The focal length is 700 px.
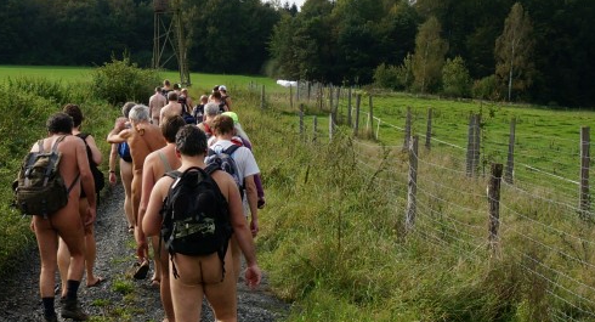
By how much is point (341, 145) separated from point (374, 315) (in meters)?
5.78

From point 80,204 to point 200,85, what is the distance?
50.5 meters

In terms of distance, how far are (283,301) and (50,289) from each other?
222 centimetres

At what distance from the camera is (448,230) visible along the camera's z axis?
8.26 meters

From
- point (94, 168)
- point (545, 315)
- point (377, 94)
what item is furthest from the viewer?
point (377, 94)

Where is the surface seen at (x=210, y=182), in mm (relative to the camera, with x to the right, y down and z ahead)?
(-540, 138, 4372)

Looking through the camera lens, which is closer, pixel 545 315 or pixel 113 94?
pixel 545 315

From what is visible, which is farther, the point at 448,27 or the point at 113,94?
the point at 448,27

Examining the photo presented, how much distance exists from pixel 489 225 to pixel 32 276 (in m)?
5.30

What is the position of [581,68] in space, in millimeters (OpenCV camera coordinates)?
(29136, -9484, 70551)

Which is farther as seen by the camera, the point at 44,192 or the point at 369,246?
the point at 369,246

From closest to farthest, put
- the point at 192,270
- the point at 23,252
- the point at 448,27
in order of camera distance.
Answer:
the point at 192,270 < the point at 23,252 < the point at 448,27

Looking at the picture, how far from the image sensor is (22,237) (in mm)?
8886

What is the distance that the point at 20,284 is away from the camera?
7902 millimetres

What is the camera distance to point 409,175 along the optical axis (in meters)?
8.09

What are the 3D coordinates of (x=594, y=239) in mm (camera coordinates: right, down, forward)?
(3898, 1034, 8924)

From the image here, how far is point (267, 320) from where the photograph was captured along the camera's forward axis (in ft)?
21.3

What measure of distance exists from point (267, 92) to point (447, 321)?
40.6 metres

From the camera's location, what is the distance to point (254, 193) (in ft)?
19.4

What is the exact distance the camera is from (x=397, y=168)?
1291cm

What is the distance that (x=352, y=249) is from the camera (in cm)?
726

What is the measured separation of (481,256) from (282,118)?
23.0m

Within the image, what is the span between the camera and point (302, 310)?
654 centimetres
